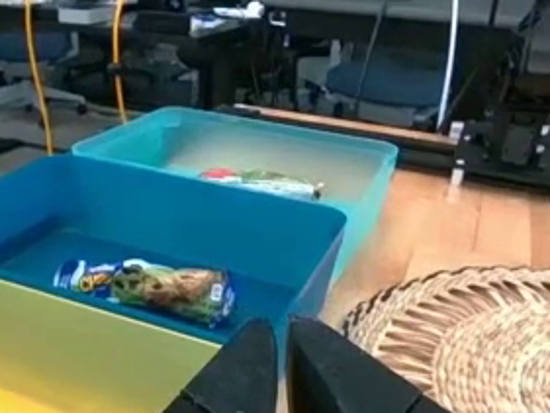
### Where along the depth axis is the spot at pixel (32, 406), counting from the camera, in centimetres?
33.4

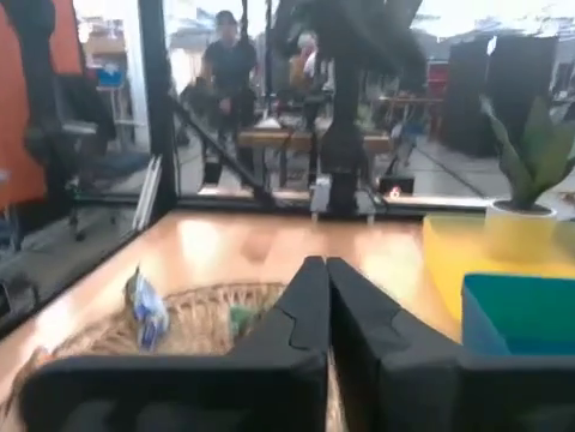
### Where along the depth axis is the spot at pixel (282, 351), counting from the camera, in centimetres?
6.0

